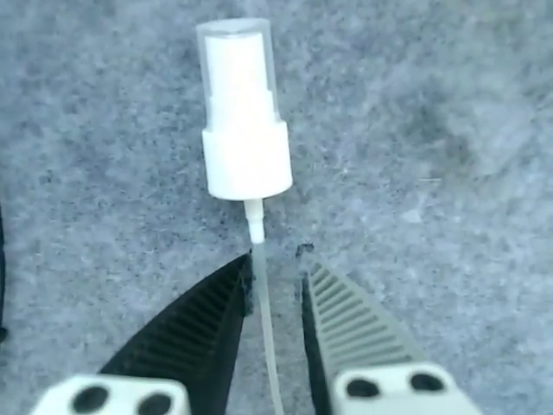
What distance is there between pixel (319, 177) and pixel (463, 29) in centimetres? About 5.2 cm
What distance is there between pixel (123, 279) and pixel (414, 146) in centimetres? About 10.2 cm
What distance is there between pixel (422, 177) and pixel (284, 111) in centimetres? About 4.5 cm
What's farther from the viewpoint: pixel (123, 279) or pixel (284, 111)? Pixel (123, 279)
